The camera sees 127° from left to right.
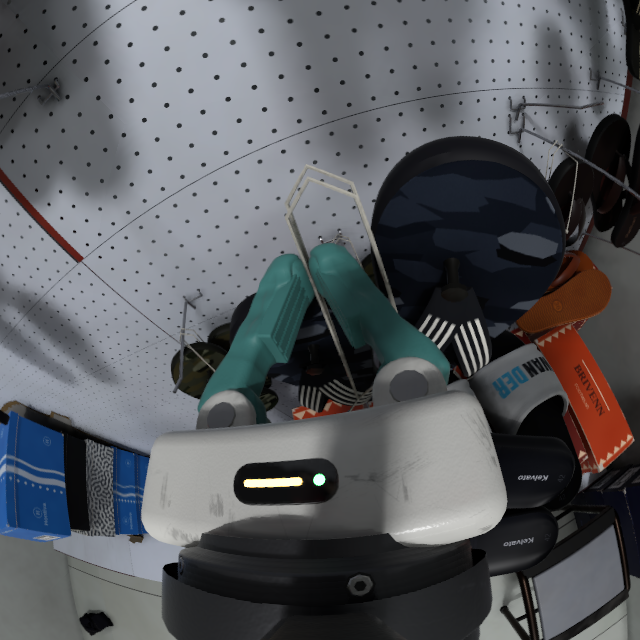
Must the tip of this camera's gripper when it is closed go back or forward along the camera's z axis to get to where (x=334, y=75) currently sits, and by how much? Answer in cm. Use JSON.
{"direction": "forward", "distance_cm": 7.9}

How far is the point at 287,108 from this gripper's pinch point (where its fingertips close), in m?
0.204

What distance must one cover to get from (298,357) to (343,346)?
0.107ft

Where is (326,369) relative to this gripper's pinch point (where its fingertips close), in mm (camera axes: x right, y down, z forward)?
(8, 52, 53)

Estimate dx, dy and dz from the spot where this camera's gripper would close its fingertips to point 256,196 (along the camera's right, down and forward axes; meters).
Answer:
(-0.066, -0.113, 0.170)

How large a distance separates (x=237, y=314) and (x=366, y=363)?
0.365 ft

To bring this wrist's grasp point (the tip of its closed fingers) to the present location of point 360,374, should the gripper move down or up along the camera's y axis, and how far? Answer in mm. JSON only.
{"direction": "down", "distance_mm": 68}

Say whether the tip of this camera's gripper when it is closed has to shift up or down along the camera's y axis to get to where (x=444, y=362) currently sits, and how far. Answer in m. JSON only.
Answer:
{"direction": "down", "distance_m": 0.033}

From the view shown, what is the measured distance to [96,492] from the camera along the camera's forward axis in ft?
2.038

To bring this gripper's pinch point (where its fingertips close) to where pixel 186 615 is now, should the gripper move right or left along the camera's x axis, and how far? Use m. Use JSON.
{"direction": "left", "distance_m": 0.015}

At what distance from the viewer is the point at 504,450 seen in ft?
0.692

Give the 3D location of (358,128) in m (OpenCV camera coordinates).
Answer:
(0.039, -0.196, 0.249)

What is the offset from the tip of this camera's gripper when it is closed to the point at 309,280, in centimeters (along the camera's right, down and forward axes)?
(-0.1, 0.6, -0.6)

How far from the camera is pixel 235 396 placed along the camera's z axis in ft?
0.251

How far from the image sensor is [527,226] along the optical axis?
8.5 cm

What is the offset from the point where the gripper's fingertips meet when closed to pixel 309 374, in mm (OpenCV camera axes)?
(-3, 55, 55)

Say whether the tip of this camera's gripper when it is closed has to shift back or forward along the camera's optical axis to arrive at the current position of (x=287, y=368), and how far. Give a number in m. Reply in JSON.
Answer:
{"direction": "forward", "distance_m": 0.093}

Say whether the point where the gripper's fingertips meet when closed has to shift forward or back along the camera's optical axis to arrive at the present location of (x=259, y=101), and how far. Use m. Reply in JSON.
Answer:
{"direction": "forward", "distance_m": 0.087}

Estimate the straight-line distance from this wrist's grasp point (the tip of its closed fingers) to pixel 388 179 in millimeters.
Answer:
49

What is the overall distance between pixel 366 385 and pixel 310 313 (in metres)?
0.153
